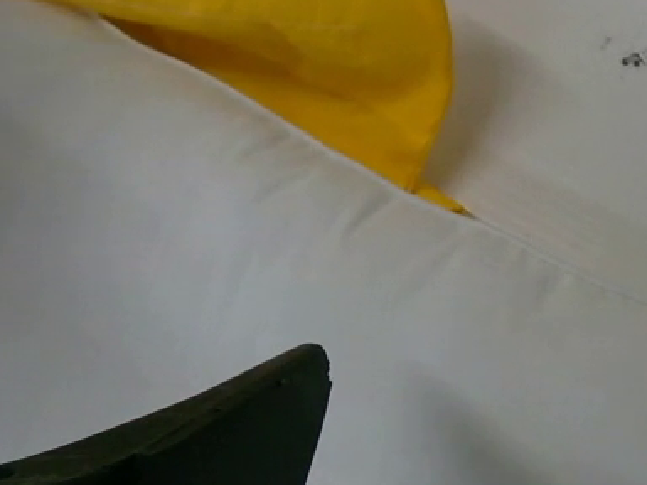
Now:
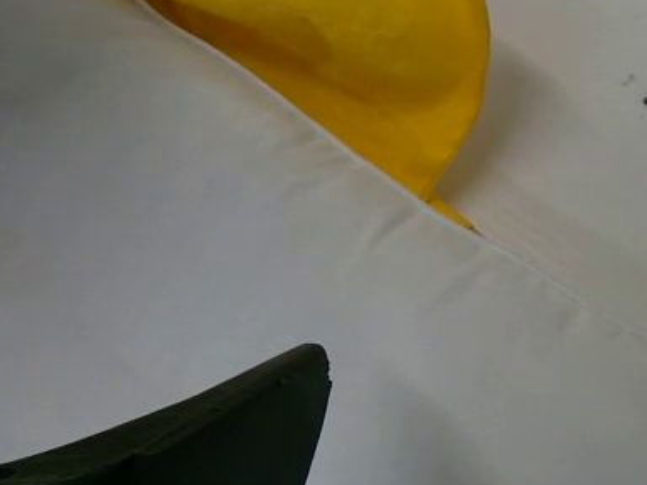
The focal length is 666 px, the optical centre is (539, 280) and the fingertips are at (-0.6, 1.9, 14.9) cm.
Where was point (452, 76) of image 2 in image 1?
[420, 60]
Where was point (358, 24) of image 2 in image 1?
[320, 22]
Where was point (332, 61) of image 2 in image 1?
[303, 62]
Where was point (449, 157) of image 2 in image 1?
[428, 141]
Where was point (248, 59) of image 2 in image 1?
[221, 71]
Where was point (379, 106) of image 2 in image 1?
[358, 101]
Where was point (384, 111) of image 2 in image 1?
[364, 106]
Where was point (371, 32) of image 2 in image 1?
[334, 28]
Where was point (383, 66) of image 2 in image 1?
[351, 60]
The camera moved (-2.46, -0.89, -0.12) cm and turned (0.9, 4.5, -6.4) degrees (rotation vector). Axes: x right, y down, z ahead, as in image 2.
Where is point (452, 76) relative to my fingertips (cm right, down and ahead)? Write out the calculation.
Same point in image 1: (420, 60)
Lens distortion: small
With the camera's turn undone = (420, 60) rotated by (-0.9, -4.5, 6.4) degrees = (391, 53)
Disparity in x = 391 - 452 = -61 px
Pixels from centre = 391 - 539 = -148 px
Depth = (focal length * move right - pixels from centre * move ahead) / disparity = (666 * (-2.46) - (-148) * (-0.12)) / (-61) = (-1638.36 - 17.76) / (-61) = -1656.12 / (-61) = 27.1 cm
Right of the camera = (x - centre x) * depth / focal length = (452 - 539) * 27.1 / 666 = -3.5 cm
Down from the camera = (y - centre y) * depth / focal length = (76 - 280) * 27.1 / 666 = -8.3 cm
From the fingertips = (right, down, depth) - fingertips = (-3.5, -8.3, 27.1) - (-0.6, 1.9, 14.9) = (-2.9, -10.2, 12.2) cm
If I closed now, would that point be between the fingertips? no
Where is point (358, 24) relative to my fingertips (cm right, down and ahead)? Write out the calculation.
Same point in image 1: (320, 22)
Lens distortion: small
With the camera's turn undone = (320, 22) rotated by (-0.9, -4.5, 6.4) degrees = (293, 1)
Disparity in x = 293 - 358 = -65 px
Pixels from centre = 293 - 539 = -246 px
Depth = (focal length * move right - pixels from centre * move ahead) / disparity = (666 * (-2.46) - (-246) * (-0.12)) / (-65) = (-1638.36 - 29.52) / (-65) = -1667.88 / (-65) = 25.7 cm
Right of the camera ~ -7.1 cm
Down from the camera ~ -10.0 cm
From the fingertips = (right, down, depth) - fingertips = (-7.1, -10.0, 25.7) - (-0.6, 1.9, 14.9) = (-6.5, -11.9, 10.8) cm
If I closed now, would that point be between the fingertips? no
